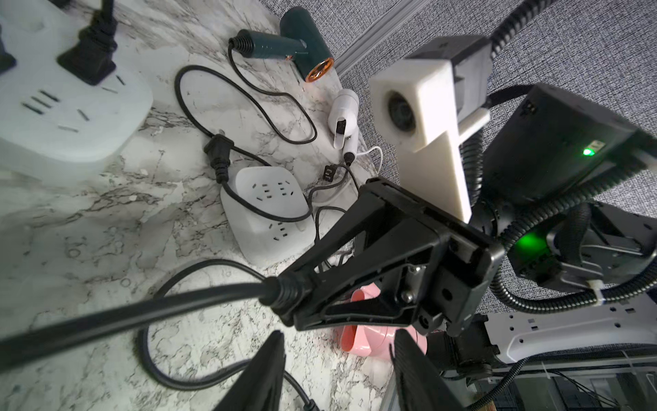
What forward advance puts the fingertips level with the white socket block at [270, 240]? [centimeters] Answer in JSON.
Answer: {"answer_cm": 12.2}
Left/right offset of the white socket block at [270, 240] with respect to the end effector? [centimeters] Answer in JSON. Count right as positive.
Answer: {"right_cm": -6.2}
does the gripper need to shift left to line up with the black plug at [87, 62]
Answer in JSON.
Answer: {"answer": true}
What's the along-axis gap between the gripper tips and the black plug at [87, 62]? [centimeters] Answer in JSON.
Answer: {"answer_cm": 10.0}
